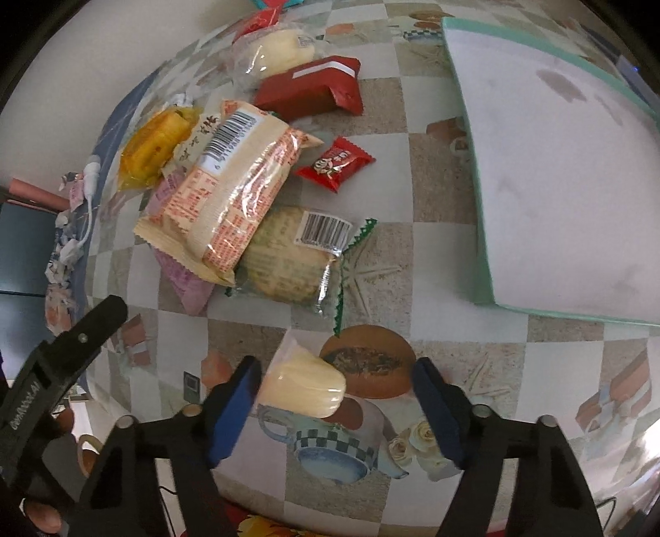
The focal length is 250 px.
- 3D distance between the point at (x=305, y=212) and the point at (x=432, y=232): 7 cm
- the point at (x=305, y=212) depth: 13 cm
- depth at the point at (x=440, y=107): 13 cm
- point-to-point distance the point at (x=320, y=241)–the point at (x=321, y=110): 11 cm
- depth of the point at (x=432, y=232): 13 cm
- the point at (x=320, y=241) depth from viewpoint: 12 cm
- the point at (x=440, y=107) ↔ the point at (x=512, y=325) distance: 14 cm
